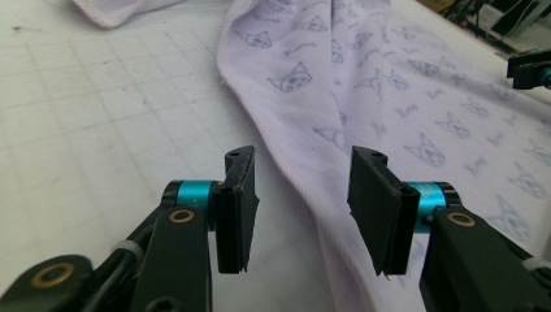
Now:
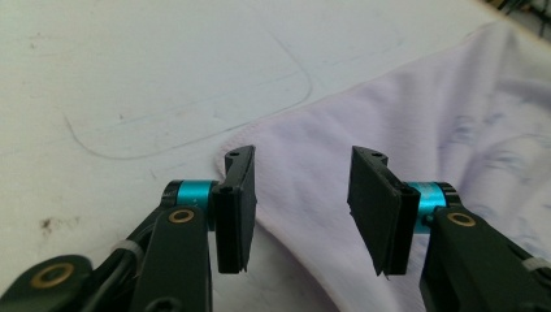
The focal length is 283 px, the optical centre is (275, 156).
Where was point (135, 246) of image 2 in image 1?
on the gripper
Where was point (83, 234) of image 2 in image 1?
[44, 37]
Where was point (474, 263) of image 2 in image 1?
on the gripper
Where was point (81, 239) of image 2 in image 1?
[42, 39]
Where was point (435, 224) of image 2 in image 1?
on the gripper
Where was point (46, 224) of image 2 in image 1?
[16, 29]
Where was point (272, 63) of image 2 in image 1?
out of view
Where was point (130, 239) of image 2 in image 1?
on the gripper
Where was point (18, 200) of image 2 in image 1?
out of view
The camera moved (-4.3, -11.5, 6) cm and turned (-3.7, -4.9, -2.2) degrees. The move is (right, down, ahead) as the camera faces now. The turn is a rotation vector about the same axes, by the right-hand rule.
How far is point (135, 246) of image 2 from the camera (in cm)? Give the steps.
In image 1: it moves with the camera, so can't triangulate
Depth ≈ 6.6 cm
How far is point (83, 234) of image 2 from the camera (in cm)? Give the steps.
In image 1: (44, 37)
Lens distortion: small
Corrected for the turn = (44, 37) rotated by (3.7, 4.9, 2.2) degrees = (81, 15)
Parallax in y = 15 - 234 = -219 px
Pixels from centre = 15 - 156 = -141 px
Depth = (focal length · move down - pixels from centre · move ahead) / parallax = (283 · (-11.5) - (-141) · 6) / (-219) = (-3254.5 - (-846)) / (-219) = -2408.5 / (-219) = 11.0 cm
